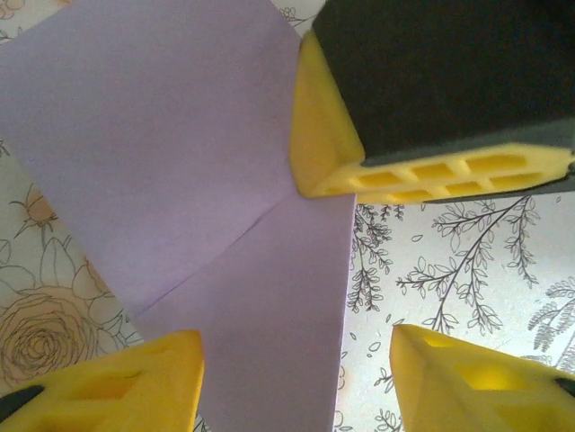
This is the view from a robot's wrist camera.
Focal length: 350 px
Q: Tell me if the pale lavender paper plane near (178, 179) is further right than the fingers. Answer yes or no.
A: no
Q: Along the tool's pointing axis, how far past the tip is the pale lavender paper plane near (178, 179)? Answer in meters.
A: 0.030 metres
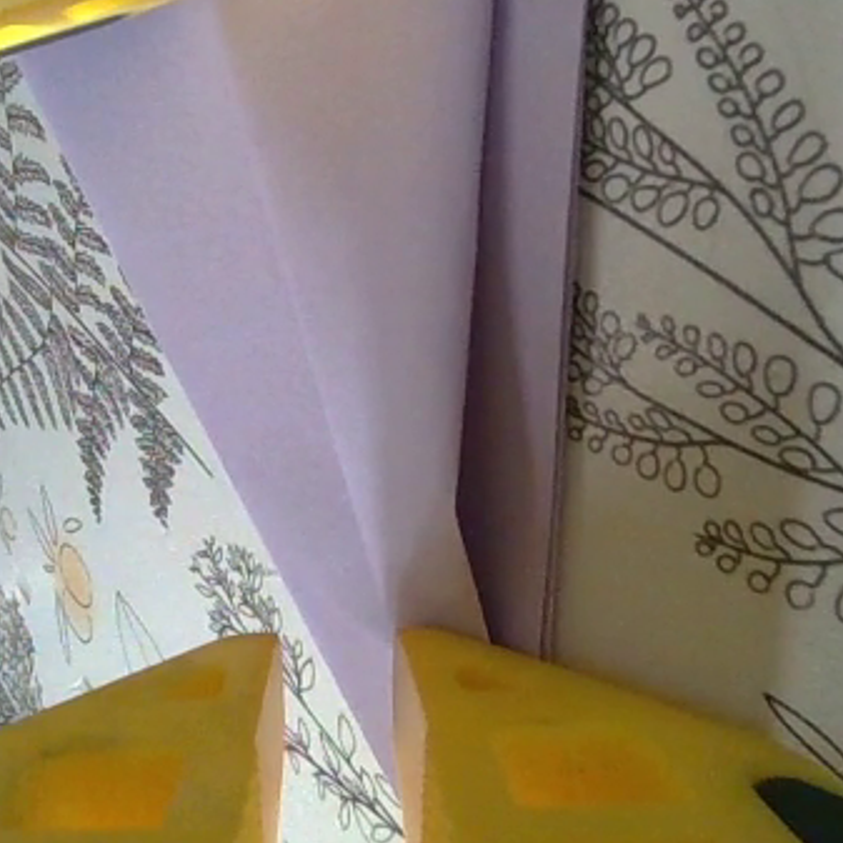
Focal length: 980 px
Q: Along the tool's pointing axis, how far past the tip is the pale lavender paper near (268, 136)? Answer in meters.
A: 0.020 metres
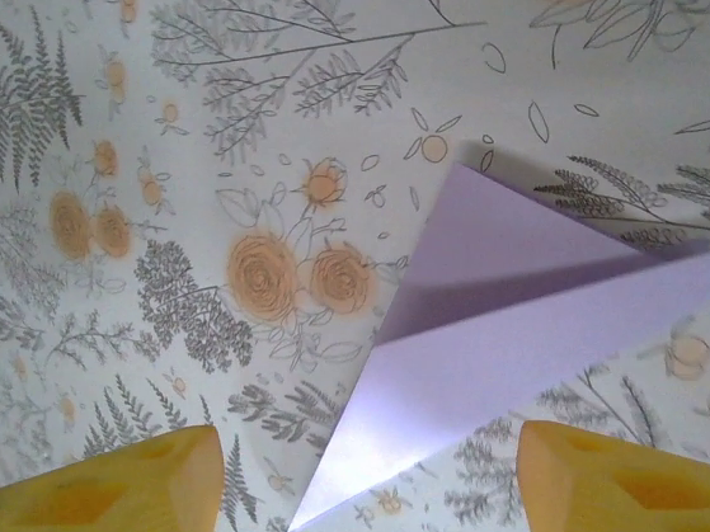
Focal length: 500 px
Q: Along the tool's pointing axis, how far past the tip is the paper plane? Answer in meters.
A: 0.070 metres
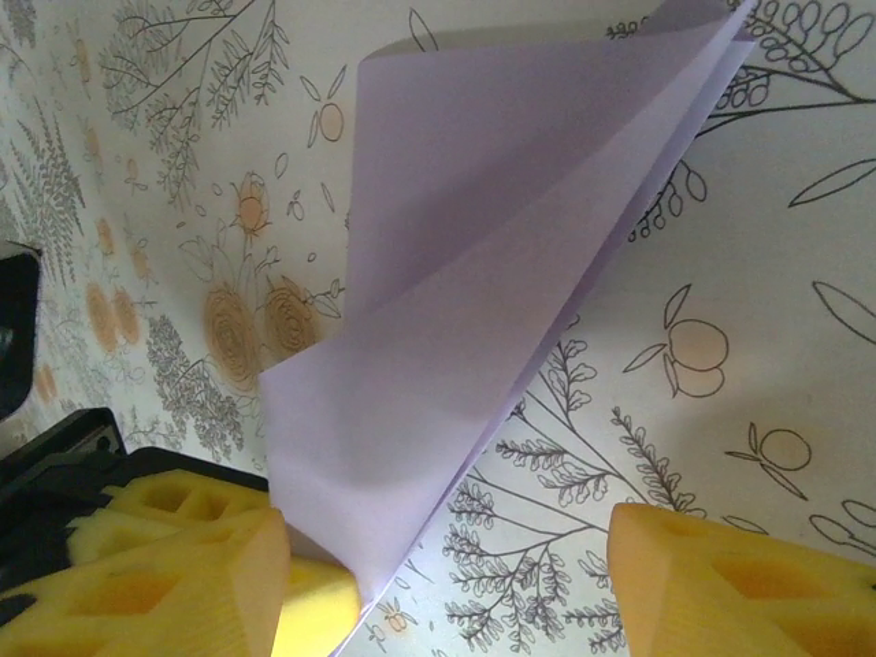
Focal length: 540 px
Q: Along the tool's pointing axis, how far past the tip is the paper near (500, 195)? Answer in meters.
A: 0.034 metres
